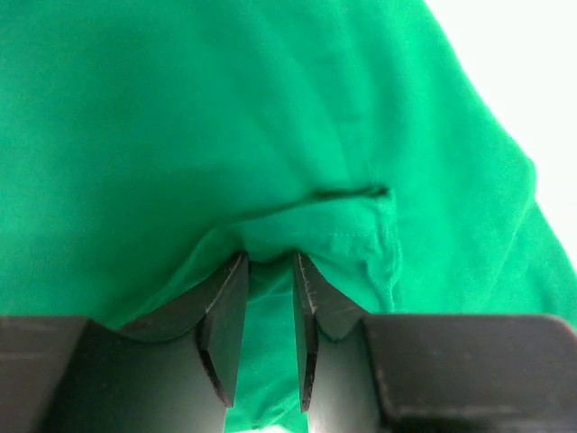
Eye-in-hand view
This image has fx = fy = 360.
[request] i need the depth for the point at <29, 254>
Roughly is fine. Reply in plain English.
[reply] The distance from the camera to the point at <29, 254> is 12 cm.
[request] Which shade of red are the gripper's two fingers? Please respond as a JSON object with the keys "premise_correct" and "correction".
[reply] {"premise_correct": false, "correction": "The gripper's two fingers are not red; they are black or dark grey."}
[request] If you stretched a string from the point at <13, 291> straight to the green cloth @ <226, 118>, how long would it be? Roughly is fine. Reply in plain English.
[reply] The distance of the point at <13, 291> from the green cloth @ <226, 118> is about 10 cm.
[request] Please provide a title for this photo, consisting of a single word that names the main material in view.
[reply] Fabric
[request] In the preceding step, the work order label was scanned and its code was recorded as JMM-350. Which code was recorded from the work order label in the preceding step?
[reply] JMM-350
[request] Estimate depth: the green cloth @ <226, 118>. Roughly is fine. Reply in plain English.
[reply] The green cloth @ <226, 118> sits 13 cm from the camera.
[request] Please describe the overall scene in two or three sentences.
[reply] A piece of bright green fabric with several folds and a stitched edge fills most of the view. Two dark gripper fingers extend from the bottom of the image toward the fabric. A plain, bright white area is visible at the upper right.
